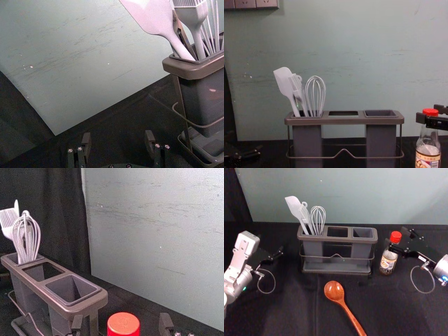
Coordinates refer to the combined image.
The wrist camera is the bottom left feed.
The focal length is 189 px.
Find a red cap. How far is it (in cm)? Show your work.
Pixel: (123, 332)
Endpoints: (107, 333), (140, 333)
Size in the image = 140 - 107 = 33 px
True size ~ 2.9 cm
Distance from the camera = focal length * true size / size in the image = 189 * 2.9 / 33 = 16.6 cm
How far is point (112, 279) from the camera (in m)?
1.004
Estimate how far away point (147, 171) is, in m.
0.704
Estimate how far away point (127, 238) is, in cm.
85.9
